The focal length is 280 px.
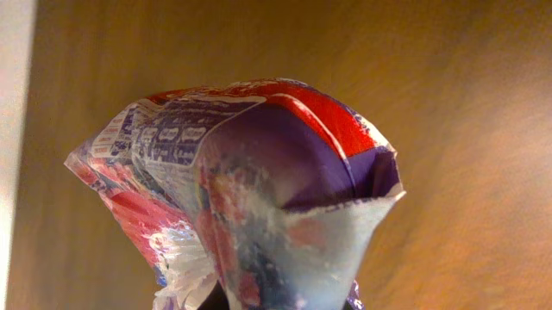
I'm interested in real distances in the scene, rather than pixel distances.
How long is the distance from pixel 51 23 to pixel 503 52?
0.42m

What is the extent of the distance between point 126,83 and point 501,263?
344 millimetres

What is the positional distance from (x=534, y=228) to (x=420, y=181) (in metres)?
0.07

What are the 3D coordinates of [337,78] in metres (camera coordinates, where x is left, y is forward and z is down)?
(-0.049, 0.212, -0.057)

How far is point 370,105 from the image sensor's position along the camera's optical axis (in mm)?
206

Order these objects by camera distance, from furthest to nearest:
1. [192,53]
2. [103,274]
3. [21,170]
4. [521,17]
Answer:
[21,170] → [103,274] → [192,53] → [521,17]

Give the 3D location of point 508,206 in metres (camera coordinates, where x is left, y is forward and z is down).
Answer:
(-0.155, 0.183, 0.035)

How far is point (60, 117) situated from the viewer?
1.013 ft

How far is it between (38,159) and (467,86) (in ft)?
1.42

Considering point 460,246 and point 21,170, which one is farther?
point 21,170

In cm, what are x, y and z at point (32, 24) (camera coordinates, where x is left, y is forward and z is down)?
(26.9, 31.0, -14.5)

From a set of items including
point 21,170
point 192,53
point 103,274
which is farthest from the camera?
point 21,170

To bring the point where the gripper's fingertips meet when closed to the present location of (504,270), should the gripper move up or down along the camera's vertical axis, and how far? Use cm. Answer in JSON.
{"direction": "down", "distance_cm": 4.4}

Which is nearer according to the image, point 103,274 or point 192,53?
point 192,53

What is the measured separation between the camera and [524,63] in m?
0.17

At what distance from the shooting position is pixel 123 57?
0.28 metres

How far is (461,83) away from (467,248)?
0.372ft

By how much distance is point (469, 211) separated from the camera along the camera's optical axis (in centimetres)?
19.1

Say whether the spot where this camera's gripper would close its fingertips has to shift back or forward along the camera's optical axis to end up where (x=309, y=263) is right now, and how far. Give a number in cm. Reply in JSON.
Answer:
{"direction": "back", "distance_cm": 3.4}

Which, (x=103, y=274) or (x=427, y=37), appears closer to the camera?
(x=427, y=37)

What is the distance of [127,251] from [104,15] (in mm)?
242

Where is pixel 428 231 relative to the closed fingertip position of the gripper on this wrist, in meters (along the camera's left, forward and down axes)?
(-0.111, 0.105, 0.021)

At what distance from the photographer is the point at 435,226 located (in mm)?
198

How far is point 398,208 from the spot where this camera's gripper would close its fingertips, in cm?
14.4

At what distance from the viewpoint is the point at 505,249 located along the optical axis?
0.609ft

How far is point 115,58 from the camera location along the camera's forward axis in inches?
10.96

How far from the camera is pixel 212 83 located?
9.67 inches
